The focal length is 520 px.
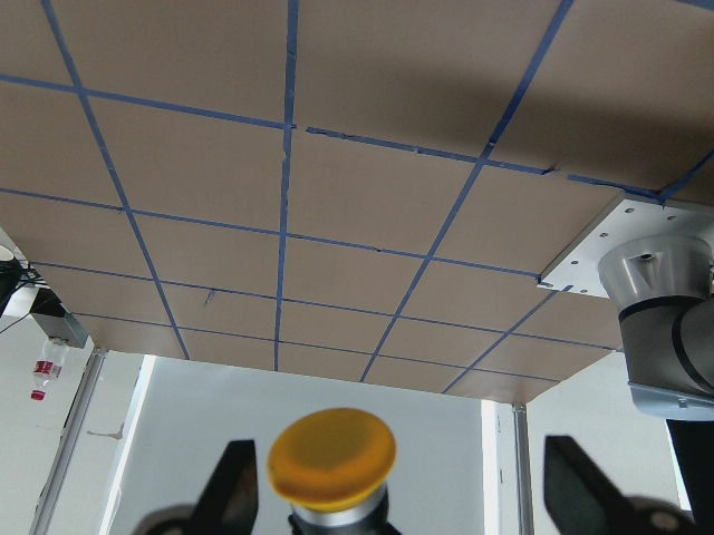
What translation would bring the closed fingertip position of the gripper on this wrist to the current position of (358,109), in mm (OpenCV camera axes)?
(-12, -236, 424)

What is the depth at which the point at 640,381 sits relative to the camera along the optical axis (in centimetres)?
66.6

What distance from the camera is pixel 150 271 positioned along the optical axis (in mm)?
976

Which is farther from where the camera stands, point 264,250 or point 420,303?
point 420,303

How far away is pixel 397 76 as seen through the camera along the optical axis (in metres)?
0.540

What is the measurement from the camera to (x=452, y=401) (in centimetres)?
184.5

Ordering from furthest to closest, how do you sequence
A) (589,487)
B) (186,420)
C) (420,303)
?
(186,420)
(420,303)
(589,487)

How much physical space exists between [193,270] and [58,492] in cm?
74.8

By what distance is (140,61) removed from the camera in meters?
0.551

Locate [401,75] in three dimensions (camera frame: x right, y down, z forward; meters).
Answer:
(0.043, -0.200, 0.538)

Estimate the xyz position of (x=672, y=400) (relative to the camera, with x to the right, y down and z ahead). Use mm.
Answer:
(384, 164, 635)

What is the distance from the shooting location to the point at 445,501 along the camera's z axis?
173.4cm

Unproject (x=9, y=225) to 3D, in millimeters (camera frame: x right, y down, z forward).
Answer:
(-592, -71, 875)

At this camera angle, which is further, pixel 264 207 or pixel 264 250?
pixel 264 250

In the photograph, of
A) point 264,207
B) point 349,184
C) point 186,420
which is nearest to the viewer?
point 349,184

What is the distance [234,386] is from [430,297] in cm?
119.2

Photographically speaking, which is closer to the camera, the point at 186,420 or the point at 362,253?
the point at 362,253

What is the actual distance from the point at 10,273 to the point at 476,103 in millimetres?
1056

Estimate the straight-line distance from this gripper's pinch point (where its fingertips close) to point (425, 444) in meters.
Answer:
1.735

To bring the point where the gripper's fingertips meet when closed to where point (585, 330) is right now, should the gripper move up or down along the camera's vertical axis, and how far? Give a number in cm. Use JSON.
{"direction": "down", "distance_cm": 6.8}

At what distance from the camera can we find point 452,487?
1748 millimetres

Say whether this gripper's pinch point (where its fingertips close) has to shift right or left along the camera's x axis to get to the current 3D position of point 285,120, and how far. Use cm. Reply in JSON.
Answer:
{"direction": "left", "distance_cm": 9.9}

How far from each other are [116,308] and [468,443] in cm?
123.6

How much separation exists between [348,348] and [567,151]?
760 mm

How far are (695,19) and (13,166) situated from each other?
2.748 ft

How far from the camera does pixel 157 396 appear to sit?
1931mm

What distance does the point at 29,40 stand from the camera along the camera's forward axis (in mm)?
539
